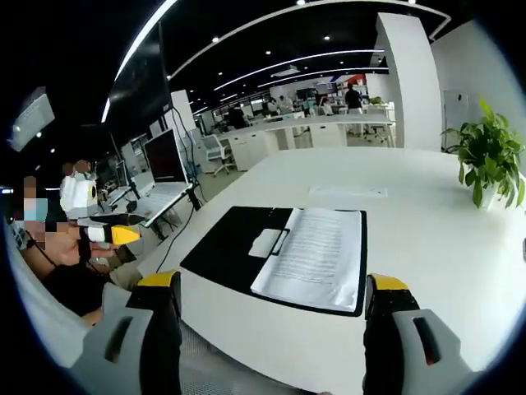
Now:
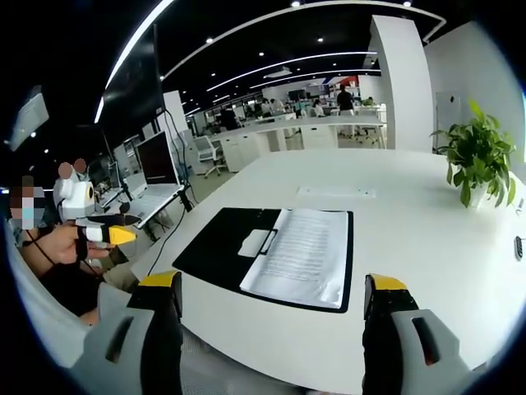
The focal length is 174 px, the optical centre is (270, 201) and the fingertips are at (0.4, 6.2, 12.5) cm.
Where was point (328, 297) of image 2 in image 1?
[343, 300]
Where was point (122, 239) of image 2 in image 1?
[126, 239]
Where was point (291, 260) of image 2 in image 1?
[304, 261]
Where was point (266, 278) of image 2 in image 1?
[278, 280]
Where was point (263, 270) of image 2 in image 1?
[275, 271]
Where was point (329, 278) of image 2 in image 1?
[344, 281]
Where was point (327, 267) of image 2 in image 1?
[341, 269]
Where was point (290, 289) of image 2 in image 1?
[303, 291]
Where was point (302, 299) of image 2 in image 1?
[315, 303]
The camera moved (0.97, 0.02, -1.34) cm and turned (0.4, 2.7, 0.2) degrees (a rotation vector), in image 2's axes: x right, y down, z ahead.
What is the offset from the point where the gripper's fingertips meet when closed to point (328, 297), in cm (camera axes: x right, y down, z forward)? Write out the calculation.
In image 1: (343, 300)
Lens distortion: too large to triangulate
Depth by eye ≈ 27.2 cm
Right of the camera ≈ 10.8 cm
Down from the camera ≈ 17.7 cm
Offset = (right, down, depth) - fingertips = (10.8, 17.7, 27.2) - (0.4, 6.2, 12.5) = (10.4, 11.5, 14.7) cm
If I closed now, would that point be between the fingertips? no
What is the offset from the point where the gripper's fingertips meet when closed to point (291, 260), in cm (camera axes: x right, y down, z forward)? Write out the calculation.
In image 1: (304, 261)
Lens distortion: small
With the camera's turn undone = (304, 261) rotated by (-0.4, -2.7, -0.2) degrees = (296, 262)
Parallax in x = 296 - 291 = 5 px, too small to triangulate
Depth by eye ≈ 37.7 cm
Right of the camera ≈ 4.8 cm
Down from the camera ≈ 13.4 cm
Offset = (right, down, depth) - fingertips = (4.8, 13.4, 37.7) - (0.4, 6.2, 12.5) = (4.4, 7.2, 25.2) cm
If I closed now, would that point be between the fingertips? no
